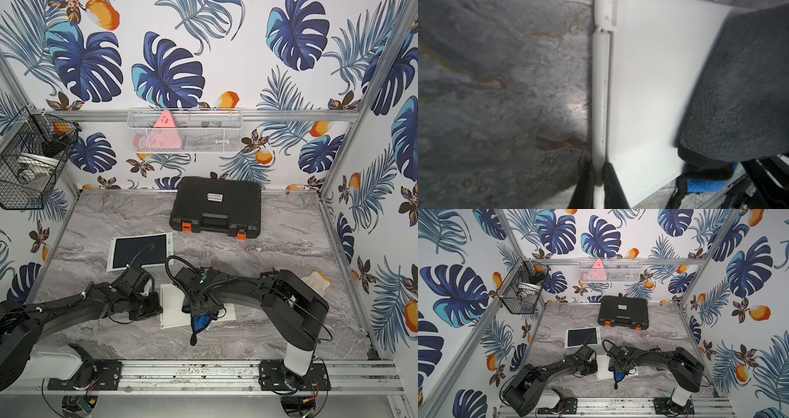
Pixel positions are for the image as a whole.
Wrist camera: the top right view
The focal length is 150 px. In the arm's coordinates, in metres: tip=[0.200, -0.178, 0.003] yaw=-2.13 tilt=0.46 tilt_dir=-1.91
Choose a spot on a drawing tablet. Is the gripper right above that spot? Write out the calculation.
Drawing tablet: pixel (645, 78)
Spot straight below the gripper: (599, 174)
Offset right in the image: about 0.031 m
Offset up in the image: about 0.056 m
Image right, in the arm's axes = (cos(yaw), sin(yaw)) = (cos(-2.13), sin(-2.13)) = (-0.531, -0.848)
Image up, in the arm's axes = (-sin(yaw), cos(yaw)) = (0.848, -0.531)
Move = offset right * image right + offset up * image up = 0.031 * (-0.531, -0.848) + 0.056 * (0.848, -0.531) = (0.031, -0.056) m
New position = tip + move = (0.200, -0.178) + (0.031, -0.056) = (0.231, -0.234) m
Distance to move = sqrt(0.031^2 + (-0.056)^2) = 0.064 m
Lined up (within 0.02 m)? 0.064 >= 0.02, so no
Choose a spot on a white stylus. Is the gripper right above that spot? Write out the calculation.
White stylus: pixel (601, 100)
Spot straight below the gripper: (599, 174)
Offset right in the image: about 0.001 m
Offset up in the image: about 0.050 m
Image right, in the arm's axes = (cos(yaw), sin(yaw)) = (cos(-2.13), sin(-2.13)) = (-0.531, -0.848)
Image up, in the arm's axes = (-sin(yaw), cos(yaw)) = (0.848, -0.531)
Move = offset right * image right + offset up * image up = 0.001 * (-0.531, -0.848) + 0.050 * (0.848, -0.531) = (0.042, -0.027) m
New position = tip + move = (0.200, -0.178) + (0.042, -0.027) = (0.242, -0.205) m
Distance to move = sqrt(0.042^2 + (-0.027)^2) = 0.050 m
Lined up (within 0.02 m)? 0.050 >= 0.02, so no
